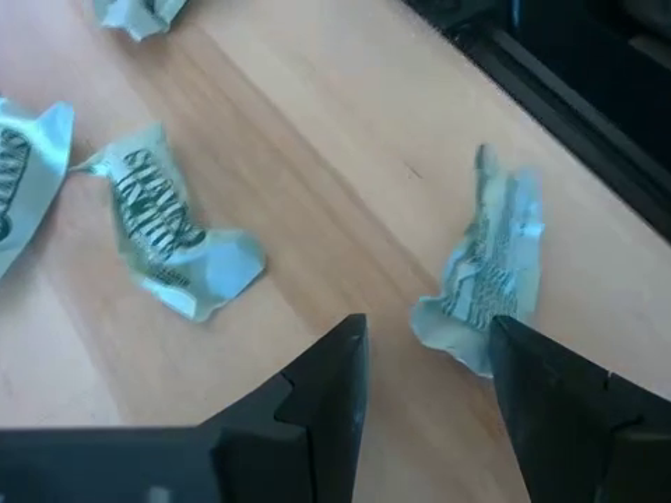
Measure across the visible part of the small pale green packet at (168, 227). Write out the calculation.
True size ≈ 5.0 cm
Opposite edges: (103, 149), (229, 299)
Size in the image = √((229 − 103)² + (299 − 149)²) = 196 px
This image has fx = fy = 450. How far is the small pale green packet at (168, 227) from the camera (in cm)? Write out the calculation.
Distance from the camera = focal length × true size ÷ size in the image = 450 × 5.0 ÷ 196 = 11.5 cm
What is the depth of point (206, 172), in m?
0.127
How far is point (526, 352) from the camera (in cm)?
8.4
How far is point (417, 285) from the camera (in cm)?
11.8
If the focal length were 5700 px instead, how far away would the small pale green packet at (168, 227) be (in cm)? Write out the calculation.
Distance from the camera = focal length × true size ÷ size in the image = 5700 × 5.0 ÷ 196 = 145.4 cm
